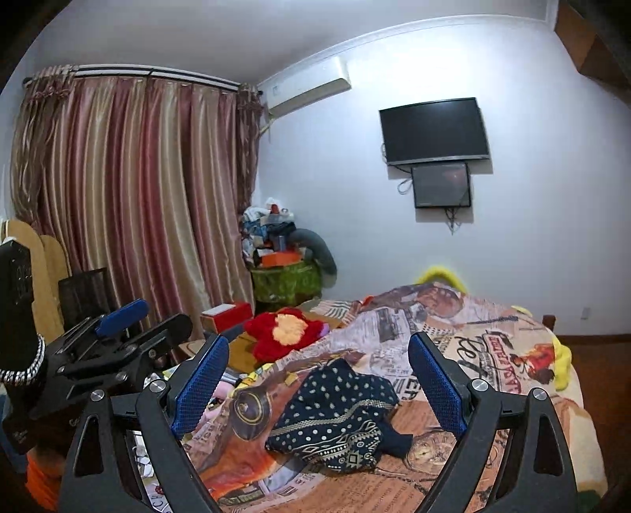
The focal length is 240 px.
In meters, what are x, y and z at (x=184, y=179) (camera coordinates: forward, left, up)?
(1.677, 1.091, 0.699)

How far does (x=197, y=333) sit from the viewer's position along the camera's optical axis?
61.90 inches

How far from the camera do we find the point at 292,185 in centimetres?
215.0

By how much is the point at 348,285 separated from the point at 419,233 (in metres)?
0.746

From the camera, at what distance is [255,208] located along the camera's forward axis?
7.032ft

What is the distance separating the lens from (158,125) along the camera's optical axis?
4.508 feet

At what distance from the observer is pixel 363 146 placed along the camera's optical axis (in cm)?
169.8

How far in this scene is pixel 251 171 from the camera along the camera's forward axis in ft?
7.266

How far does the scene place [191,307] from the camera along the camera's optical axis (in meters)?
1.636

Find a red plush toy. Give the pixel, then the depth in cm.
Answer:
(284, 332), 82.7 cm

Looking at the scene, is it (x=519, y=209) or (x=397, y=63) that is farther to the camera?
(x=397, y=63)

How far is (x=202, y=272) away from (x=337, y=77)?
1932mm

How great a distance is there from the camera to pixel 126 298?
1.340 metres

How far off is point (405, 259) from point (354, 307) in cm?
67.6

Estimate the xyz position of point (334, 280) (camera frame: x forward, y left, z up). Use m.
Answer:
(2.104, -0.144, -0.136)

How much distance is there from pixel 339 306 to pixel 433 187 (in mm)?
985

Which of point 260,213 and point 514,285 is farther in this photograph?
point 260,213

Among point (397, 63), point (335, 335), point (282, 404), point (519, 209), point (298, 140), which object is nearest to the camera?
point (282, 404)
